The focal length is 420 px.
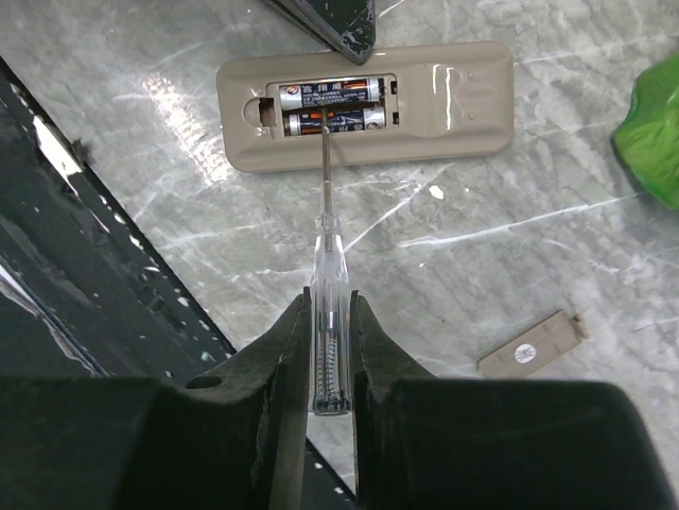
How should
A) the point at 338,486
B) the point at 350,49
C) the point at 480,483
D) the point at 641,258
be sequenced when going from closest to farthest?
the point at 480,483 → the point at 350,49 → the point at 641,258 → the point at 338,486

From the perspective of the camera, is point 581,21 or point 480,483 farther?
point 581,21

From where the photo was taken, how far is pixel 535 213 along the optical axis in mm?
215

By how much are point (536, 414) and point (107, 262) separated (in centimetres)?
22.3

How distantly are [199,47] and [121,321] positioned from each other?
5.58 inches

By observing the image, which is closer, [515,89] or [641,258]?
[515,89]

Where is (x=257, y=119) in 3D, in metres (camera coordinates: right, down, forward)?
(-0.039, -0.057, 0.180)

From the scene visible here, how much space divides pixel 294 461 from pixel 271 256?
0.443 feet

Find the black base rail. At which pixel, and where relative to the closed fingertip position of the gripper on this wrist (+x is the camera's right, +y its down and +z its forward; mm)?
[97, 267], offset (-121, -11, 61)

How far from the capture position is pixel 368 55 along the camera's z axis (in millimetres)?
174

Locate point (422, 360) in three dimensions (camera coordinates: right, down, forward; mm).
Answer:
(42, 59, 230)

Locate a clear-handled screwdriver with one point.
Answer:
[327,267]

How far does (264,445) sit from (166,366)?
18.6cm

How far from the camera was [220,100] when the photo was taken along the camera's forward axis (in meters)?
0.18

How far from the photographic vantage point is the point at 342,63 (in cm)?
18.0

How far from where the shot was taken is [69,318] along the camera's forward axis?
0.21 meters

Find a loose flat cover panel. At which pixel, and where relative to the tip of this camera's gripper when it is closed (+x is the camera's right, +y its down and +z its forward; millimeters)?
(530, 344), offset (106, 32, 79)

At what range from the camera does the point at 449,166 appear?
0.21m

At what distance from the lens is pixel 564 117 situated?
20.5 centimetres

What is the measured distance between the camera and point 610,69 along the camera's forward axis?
20.2 centimetres

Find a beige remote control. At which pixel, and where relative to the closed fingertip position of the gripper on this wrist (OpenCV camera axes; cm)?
(366,106), offset (1.4, -8.2, 3.3)
